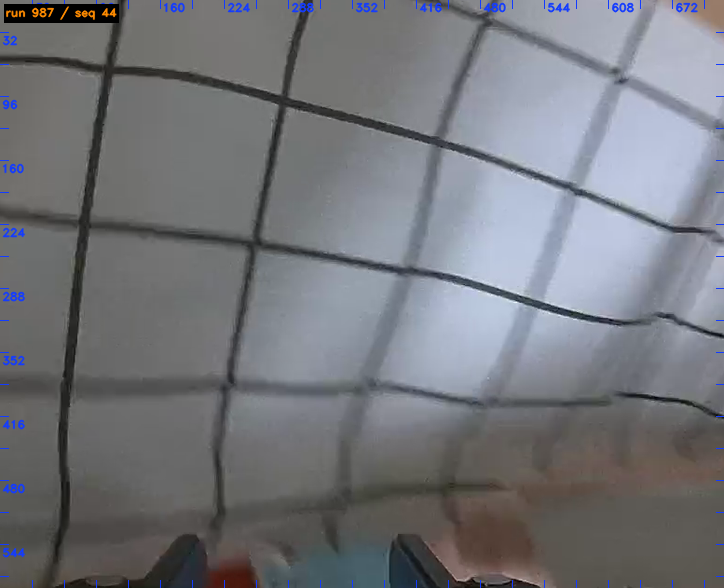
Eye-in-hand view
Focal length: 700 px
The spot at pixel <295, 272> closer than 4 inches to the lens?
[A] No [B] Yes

A

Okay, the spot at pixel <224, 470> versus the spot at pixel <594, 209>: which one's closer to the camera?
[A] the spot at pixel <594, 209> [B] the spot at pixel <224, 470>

B

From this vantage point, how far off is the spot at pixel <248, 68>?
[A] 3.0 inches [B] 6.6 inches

B

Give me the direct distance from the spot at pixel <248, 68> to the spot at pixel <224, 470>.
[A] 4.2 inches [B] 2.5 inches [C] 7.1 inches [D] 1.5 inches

A

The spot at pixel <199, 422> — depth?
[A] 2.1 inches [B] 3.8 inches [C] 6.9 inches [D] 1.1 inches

C

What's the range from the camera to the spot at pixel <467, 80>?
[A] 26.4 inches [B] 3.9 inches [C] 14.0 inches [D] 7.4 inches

D

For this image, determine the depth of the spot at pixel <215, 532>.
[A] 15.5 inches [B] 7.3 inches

B

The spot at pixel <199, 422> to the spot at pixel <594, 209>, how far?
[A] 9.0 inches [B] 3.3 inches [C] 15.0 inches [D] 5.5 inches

D

